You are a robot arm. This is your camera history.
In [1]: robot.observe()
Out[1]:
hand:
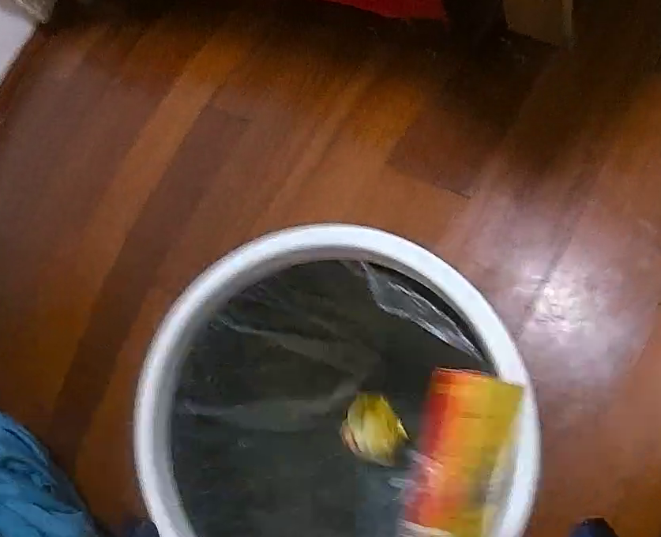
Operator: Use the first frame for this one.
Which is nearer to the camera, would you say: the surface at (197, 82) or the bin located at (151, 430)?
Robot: The bin located at (151, 430).
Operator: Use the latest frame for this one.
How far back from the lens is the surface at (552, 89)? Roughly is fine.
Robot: 555 millimetres.
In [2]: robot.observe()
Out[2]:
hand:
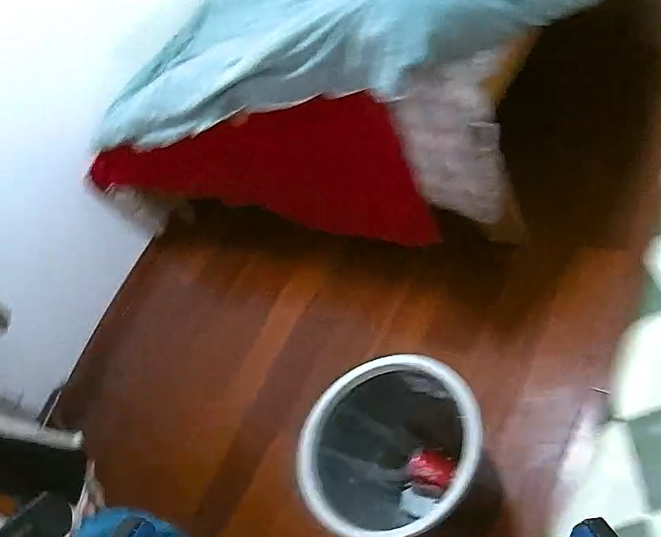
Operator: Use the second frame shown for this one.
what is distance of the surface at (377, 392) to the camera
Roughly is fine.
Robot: 687 millimetres.
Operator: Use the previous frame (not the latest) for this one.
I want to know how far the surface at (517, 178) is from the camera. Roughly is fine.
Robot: 538 millimetres.
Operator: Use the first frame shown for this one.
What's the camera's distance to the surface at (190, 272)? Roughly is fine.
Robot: 691 millimetres.
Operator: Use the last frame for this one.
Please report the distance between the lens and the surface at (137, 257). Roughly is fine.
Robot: 1958 millimetres.
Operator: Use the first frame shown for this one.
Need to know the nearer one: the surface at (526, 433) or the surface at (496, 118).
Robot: The surface at (526, 433).
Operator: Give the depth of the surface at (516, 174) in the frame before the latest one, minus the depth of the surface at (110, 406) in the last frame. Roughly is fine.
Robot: -990 millimetres.
